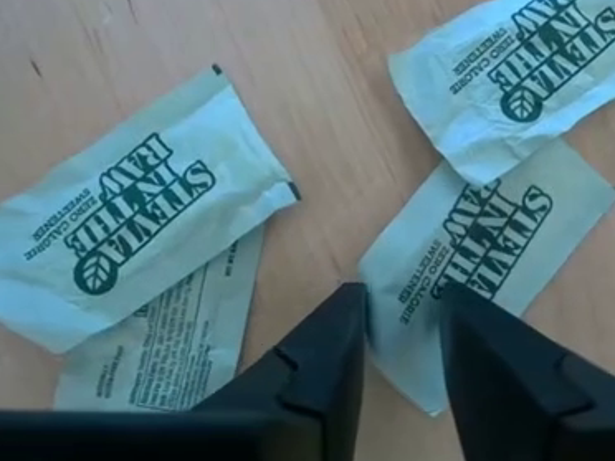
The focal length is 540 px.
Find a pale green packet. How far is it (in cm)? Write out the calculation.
Pixel: (88, 243)
Endpoints: (81, 152), (168, 287)
Apparent span = √((168 − 81)² + (287 − 152)²) = 161 px
Real span ≈ 3.1 cm
Depth = focal length × real span / apparent span = 540 × 3.1 / 161 = 10.4 cm
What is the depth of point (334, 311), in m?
0.092
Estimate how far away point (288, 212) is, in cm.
9.6
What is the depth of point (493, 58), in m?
0.098
